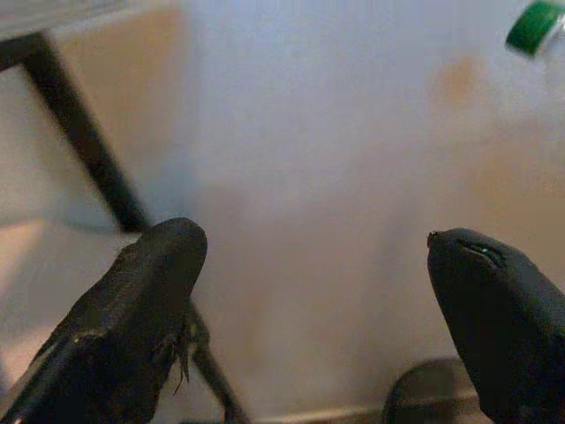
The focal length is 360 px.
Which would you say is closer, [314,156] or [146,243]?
[146,243]

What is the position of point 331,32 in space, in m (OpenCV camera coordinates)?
(0.033, -0.132, 0.260)

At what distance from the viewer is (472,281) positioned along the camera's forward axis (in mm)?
78

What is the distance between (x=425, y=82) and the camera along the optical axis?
0.958 feet

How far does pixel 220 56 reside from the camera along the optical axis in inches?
10.26

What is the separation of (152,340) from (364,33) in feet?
0.866

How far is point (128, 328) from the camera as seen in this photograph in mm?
61

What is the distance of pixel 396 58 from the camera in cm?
27.8

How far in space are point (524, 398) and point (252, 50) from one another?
0.258 meters

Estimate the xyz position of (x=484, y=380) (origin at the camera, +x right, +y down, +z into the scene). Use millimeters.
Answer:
(42, 36, 76)

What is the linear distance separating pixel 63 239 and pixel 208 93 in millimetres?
189

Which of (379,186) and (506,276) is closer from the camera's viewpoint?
(506,276)

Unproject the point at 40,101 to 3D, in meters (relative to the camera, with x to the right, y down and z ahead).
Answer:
(-0.178, -0.081, 0.257)

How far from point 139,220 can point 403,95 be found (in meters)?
0.261

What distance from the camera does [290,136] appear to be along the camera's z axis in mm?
309

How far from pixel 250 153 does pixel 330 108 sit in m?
0.078

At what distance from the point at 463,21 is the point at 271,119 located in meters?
0.162

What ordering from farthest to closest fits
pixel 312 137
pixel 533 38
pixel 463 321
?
pixel 312 137, pixel 533 38, pixel 463 321

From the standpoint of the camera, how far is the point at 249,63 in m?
0.266

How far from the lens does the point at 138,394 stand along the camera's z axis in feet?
0.215

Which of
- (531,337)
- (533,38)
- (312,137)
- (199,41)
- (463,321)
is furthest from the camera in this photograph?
(312,137)

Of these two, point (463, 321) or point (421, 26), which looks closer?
point (463, 321)

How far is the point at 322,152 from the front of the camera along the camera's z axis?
0.323 m
